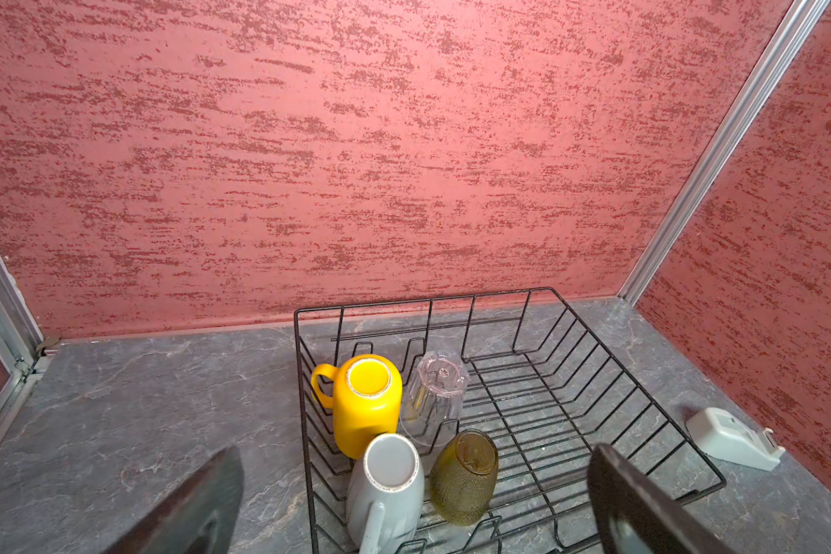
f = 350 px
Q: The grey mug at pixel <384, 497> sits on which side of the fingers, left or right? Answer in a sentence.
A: Aligning the TCP with the grey mug at pixel <384, 497> requires a shift to the left.
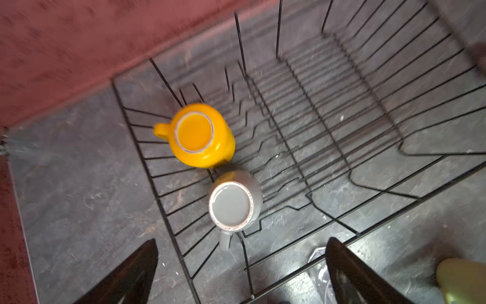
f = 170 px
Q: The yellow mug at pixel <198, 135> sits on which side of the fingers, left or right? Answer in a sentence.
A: Aligning the TCP with the yellow mug at pixel <198, 135> requires a shift to the left.
